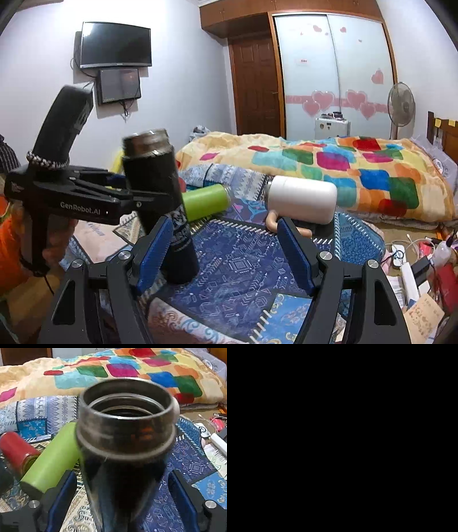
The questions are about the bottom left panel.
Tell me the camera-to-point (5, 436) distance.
29 centimetres.
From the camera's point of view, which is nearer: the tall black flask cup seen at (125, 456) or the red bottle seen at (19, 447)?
The tall black flask cup.
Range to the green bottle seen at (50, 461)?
24 centimetres.
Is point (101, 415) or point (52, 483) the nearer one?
Point (101, 415).
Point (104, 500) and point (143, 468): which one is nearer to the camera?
Point (143, 468).
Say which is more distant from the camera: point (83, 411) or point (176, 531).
Point (176, 531).
